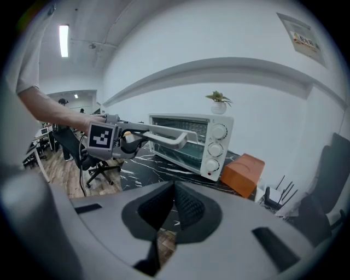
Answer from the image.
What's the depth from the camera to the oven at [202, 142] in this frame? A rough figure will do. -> 30 centimetres
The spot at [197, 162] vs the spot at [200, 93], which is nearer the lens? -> the spot at [197, 162]
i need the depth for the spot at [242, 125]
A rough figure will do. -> 60 centimetres
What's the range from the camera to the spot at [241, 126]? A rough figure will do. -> 61 centimetres
